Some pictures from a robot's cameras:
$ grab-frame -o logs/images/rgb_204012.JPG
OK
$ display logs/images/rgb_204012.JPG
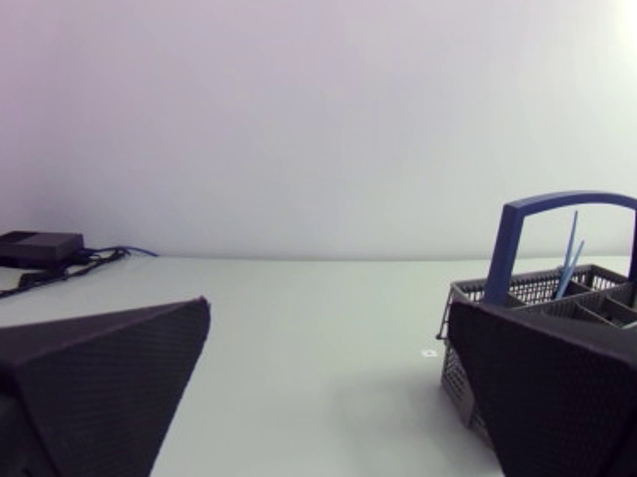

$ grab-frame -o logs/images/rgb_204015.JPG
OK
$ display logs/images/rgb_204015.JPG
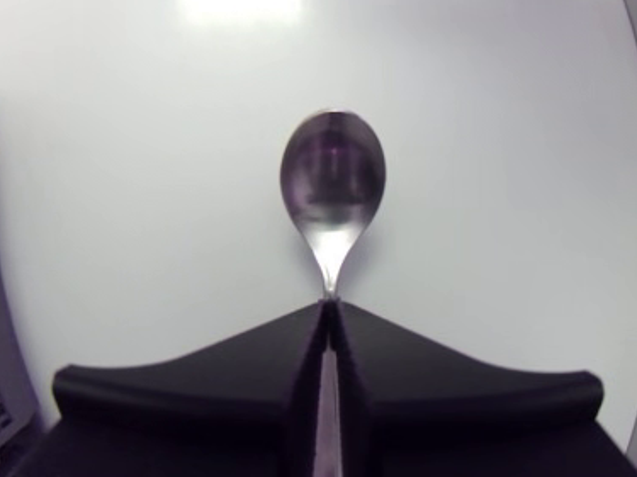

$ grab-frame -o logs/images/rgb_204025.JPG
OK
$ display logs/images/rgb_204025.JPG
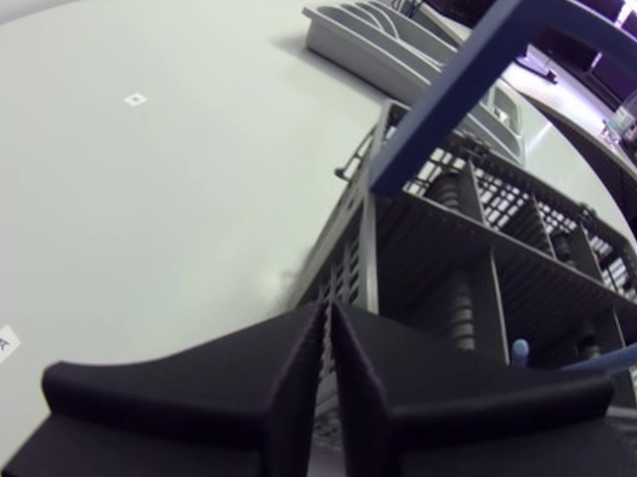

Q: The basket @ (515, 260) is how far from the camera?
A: ~18.8 cm
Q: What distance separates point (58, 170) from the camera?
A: ~22.2 cm
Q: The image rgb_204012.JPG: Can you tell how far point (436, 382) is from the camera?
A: ~38.5 cm
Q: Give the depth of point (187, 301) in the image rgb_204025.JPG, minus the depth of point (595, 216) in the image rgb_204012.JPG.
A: -59.8 cm
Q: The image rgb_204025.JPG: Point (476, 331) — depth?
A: ~16.7 cm
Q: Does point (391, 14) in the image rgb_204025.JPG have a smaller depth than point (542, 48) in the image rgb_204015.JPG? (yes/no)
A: no
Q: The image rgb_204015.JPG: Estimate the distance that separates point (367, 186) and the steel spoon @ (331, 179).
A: ~1.0 cm
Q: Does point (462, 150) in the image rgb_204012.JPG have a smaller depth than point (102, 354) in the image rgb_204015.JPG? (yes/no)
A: no
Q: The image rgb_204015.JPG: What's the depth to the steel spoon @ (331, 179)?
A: ~10.1 cm
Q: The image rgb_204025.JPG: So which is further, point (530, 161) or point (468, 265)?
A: point (530, 161)
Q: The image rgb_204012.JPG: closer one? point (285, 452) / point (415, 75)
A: point (285, 452)
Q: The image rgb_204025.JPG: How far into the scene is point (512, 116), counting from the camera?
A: ~61.5 cm
